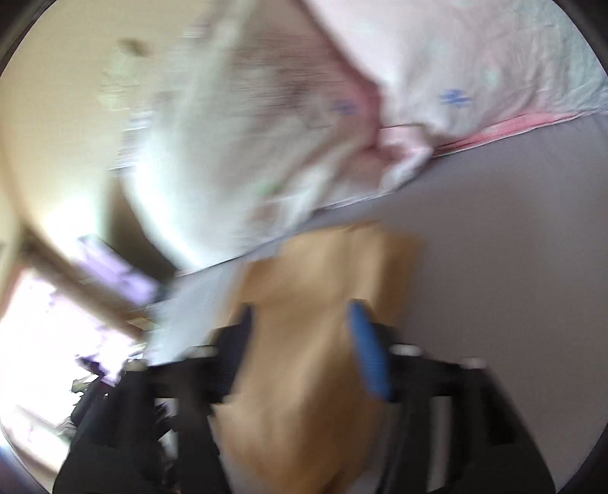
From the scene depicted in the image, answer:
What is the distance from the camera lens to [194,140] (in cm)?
28.5

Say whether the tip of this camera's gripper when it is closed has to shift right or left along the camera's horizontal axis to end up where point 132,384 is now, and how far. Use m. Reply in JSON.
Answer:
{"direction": "left", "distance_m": 0.064}

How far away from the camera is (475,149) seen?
0.637ft

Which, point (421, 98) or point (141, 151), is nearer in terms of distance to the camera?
point (421, 98)

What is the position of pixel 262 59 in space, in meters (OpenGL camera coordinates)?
(-0.047, 0.223, -0.209)

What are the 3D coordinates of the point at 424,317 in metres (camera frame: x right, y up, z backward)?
(0.098, -0.056, -0.161)

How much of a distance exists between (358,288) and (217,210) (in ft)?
0.91

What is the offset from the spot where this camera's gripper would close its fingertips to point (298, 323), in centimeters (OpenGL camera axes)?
(-0.4, -2.9, -6.5)

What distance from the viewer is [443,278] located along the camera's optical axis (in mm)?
166

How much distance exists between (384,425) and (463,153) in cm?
28.1

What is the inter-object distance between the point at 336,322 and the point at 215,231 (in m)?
0.31

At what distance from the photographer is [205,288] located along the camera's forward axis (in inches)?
19.32

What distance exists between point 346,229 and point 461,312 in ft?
0.41

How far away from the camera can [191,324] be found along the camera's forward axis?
1.464ft

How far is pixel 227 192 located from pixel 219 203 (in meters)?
0.03

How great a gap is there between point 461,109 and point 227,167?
0.31m

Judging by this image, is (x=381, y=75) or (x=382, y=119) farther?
(x=382, y=119)

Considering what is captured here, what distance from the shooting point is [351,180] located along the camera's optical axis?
0.28 m

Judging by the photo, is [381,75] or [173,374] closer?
[173,374]

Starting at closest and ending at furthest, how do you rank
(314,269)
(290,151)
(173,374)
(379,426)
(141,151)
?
(173,374)
(379,426)
(314,269)
(290,151)
(141,151)

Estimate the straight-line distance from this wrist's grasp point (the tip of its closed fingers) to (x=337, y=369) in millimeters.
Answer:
54

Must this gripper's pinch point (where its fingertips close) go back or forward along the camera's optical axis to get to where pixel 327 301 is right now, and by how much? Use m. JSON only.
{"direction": "forward", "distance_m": 0.056}

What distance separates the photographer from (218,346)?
0.282 ft

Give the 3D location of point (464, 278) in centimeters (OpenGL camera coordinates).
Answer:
(13.0, -2.5, -15.2)

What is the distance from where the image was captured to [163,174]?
0.35m

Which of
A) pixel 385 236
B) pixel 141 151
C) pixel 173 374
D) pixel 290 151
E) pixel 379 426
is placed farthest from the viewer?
pixel 141 151

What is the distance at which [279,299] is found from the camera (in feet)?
0.79
